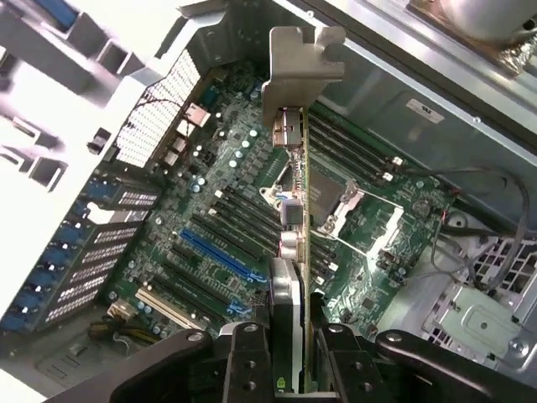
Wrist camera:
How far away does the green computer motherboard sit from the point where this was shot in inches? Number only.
14.8
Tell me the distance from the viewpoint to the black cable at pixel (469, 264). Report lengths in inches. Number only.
14.4
